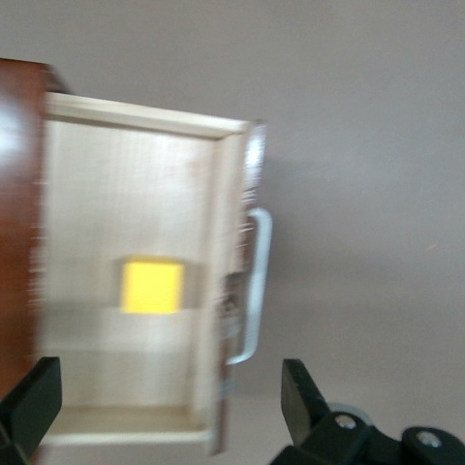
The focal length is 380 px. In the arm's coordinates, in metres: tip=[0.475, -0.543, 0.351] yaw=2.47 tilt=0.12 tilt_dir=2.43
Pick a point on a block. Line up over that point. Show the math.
Block: at (151, 286)
Spot straight below the gripper: (159, 283)
Gap right in the picture: about -0.007 m
Gap up in the picture: about -0.002 m
Picture right, in the arm's axes = (cos(yaw), sin(yaw)) = (cos(2.47), sin(2.47)) = (-0.783, 0.622)
Picture up, in the arm's axes = (-sin(yaw), cos(yaw)) = (-0.622, -0.783)
Move = gap right * picture right + gap up * picture up = -0.007 * (-0.783, 0.622) + (-0.002) * (-0.622, -0.783) = (0.007, -0.003) m
Goal = tip + move = (0.475, -0.543) + (0.007, -0.003) = (0.482, -0.546) m
Distance to move = sqrt(0.007^2 + (-0.003)^2) = 0.008 m
Lined up before the move (within 0.02 m)? 0.008 < 0.02, so yes
